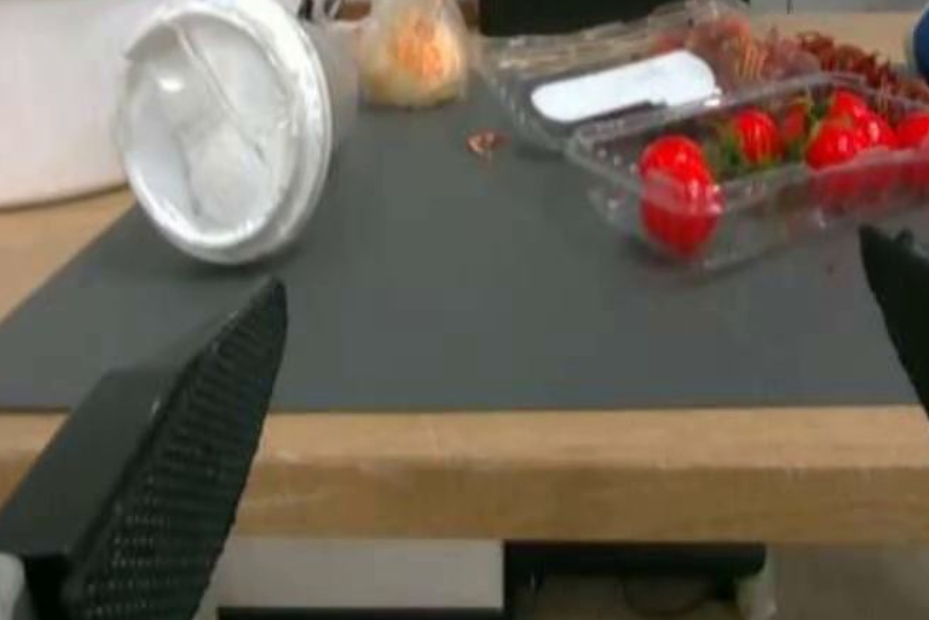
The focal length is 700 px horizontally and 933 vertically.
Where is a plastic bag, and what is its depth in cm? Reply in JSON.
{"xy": [413, 34], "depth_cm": 48.5}
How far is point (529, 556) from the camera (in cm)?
118.5
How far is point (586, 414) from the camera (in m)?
0.218
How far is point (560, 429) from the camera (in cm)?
21.3
